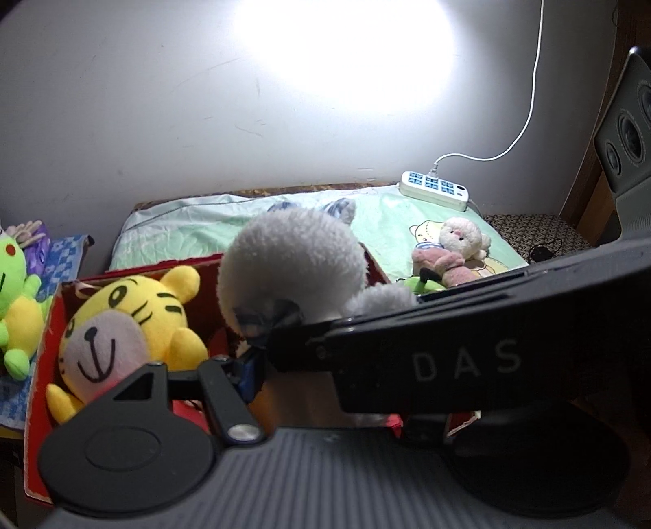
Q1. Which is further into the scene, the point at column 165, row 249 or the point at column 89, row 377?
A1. The point at column 165, row 249.

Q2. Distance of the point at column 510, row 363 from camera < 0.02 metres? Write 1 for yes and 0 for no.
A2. 0

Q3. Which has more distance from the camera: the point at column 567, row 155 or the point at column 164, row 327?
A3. The point at column 567, row 155.

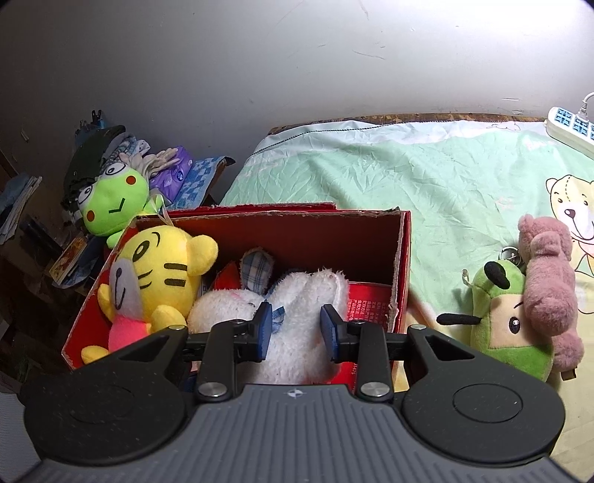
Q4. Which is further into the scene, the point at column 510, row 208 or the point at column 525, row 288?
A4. The point at column 510, row 208.

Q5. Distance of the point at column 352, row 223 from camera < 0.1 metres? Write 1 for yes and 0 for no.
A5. 0

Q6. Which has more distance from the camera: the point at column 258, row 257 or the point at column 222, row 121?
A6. The point at column 222, row 121.

